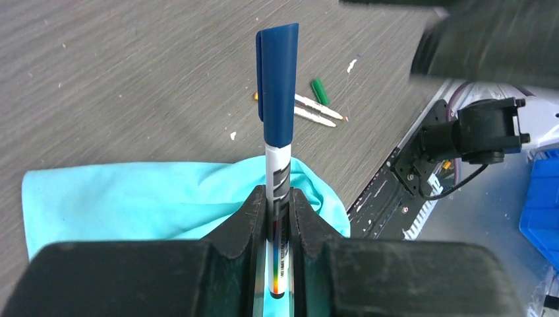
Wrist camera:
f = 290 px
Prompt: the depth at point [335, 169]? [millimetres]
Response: 418 mm

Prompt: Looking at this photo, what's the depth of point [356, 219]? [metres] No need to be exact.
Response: 0.42 m

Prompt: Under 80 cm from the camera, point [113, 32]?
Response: Yes

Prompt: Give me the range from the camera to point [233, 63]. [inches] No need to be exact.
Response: 15 in

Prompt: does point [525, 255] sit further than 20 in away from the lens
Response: Yes

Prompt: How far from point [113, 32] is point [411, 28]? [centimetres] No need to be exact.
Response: 50 cm

